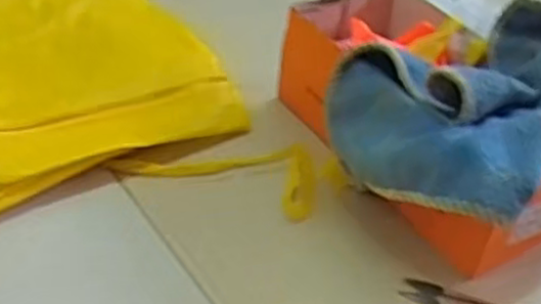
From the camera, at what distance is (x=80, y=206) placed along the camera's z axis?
68.6 cm

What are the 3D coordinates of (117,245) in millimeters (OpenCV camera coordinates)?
(-130, 79, 656)

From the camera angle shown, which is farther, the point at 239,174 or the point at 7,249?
the point at 239,174

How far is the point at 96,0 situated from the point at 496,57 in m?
0.473

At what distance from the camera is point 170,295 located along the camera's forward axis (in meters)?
0.626

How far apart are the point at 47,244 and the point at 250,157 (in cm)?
21.4

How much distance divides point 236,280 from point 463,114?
0.235 m

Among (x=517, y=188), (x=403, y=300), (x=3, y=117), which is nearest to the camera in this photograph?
(x=517, y=188)

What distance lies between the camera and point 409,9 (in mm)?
857

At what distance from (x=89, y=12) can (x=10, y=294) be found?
0.401 metres

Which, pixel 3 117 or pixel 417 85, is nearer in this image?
pixel 417 85

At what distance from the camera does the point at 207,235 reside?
68.5 centimetres

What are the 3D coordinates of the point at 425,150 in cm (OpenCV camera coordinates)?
(12.5, -0.1, 61.2)

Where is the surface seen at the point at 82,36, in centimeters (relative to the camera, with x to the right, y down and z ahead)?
(-21.0, -12.9, 85.8)

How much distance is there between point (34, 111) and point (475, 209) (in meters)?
0.423

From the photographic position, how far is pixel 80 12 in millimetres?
892

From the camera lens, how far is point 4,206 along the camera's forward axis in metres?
0.663

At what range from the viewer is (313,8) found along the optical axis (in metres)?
0.809

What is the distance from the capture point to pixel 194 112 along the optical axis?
777 mm

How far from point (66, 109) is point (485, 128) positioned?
396 mm

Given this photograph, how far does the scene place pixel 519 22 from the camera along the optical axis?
2.443 ft

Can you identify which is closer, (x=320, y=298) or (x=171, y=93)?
(x=320, y=298)

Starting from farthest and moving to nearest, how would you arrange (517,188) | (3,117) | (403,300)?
(3,117), (403,300), (517,188)
